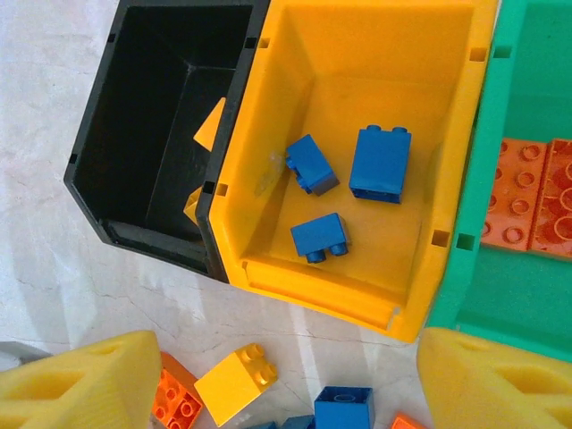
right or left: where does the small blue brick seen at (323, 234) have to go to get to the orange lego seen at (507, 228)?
right

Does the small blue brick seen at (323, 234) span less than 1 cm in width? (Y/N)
N

